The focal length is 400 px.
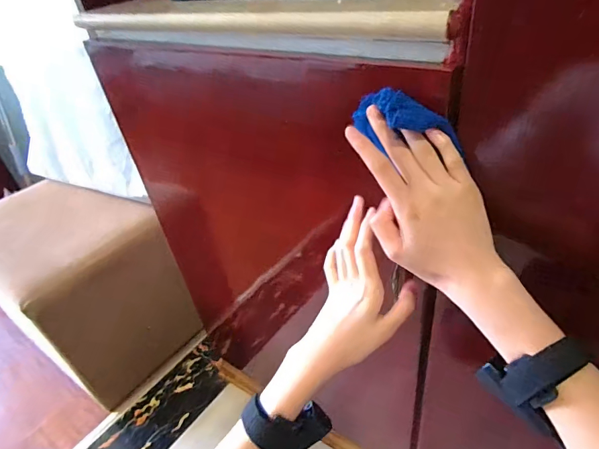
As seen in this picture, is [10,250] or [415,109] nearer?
[415,109]

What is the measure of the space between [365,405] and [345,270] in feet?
2.128

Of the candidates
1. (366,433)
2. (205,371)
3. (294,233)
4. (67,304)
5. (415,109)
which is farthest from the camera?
(294,233)

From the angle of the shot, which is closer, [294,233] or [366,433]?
[366,433]

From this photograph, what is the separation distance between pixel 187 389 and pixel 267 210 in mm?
598

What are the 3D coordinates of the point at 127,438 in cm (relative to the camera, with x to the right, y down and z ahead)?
(-45.8, 57.2, 103.5)

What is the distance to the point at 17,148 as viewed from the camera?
1.483m

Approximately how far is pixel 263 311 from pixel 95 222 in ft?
1.924

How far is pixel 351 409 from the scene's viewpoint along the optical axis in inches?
36.33

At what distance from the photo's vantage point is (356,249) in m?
0.389

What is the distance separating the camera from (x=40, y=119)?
3.645 feet

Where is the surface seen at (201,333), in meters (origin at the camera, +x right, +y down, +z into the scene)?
(-0.321, 0.361, 1.296)

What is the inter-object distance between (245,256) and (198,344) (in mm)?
326

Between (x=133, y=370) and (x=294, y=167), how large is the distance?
0.837 m

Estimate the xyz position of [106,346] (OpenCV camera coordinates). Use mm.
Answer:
(-568, 363, 1164)

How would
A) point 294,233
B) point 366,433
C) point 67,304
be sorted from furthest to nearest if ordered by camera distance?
point 294,233
point 67,304
point 366,433

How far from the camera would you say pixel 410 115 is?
32.8 cm

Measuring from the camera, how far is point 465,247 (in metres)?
0.325

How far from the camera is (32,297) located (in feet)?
3.178

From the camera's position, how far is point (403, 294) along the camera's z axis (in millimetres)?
384

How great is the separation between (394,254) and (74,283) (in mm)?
946

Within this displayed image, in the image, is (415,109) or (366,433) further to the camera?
(366,433)

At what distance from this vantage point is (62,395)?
1.204m
